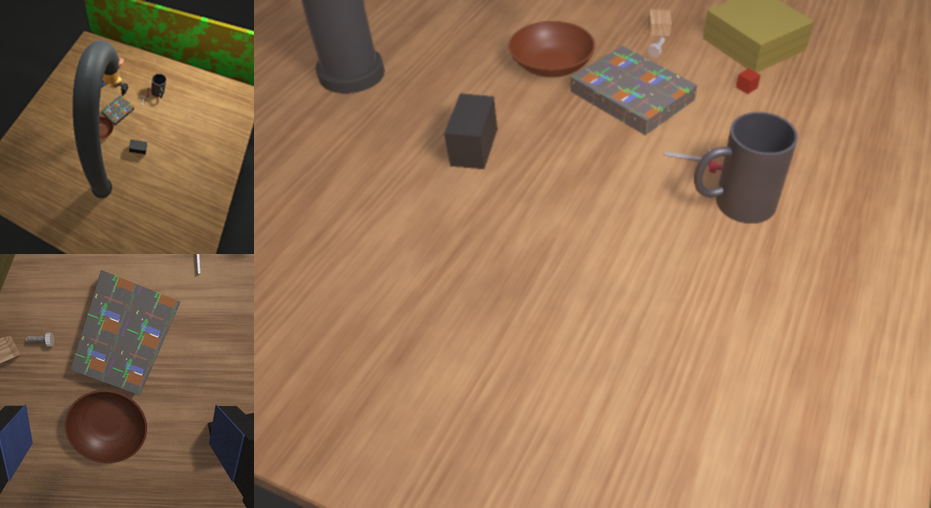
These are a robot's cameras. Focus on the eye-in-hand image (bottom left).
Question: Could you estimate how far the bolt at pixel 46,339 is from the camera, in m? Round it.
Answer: Estimated at 0.29 m.

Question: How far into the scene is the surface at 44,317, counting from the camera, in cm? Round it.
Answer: Depth: 30 cm.

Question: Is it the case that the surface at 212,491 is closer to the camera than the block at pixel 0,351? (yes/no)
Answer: No

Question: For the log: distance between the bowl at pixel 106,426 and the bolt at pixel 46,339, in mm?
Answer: That's roughly 161 mm.

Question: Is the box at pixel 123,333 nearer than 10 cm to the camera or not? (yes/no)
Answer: No

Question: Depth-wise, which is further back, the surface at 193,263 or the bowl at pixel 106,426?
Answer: That would be the bowl at pixel 106,426.

